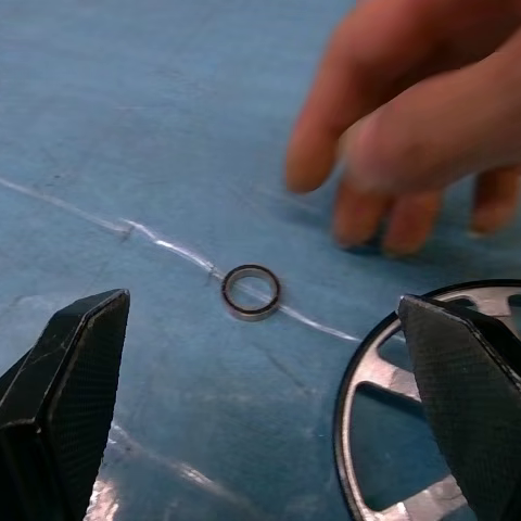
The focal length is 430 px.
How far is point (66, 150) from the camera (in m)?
0.191
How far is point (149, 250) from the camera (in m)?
0.159
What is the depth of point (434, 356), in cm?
8.7
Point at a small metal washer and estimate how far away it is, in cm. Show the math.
Location: (250, 270)
Endpoints: (221, 292), (280, 292)
Size in the image = 280 - 221 = 59 px
Actual size ≈ 2.0 cm
Distance from the camera = focal length · actual size / size in the image = 430 · 2.0 / 59 = 14.6 cm
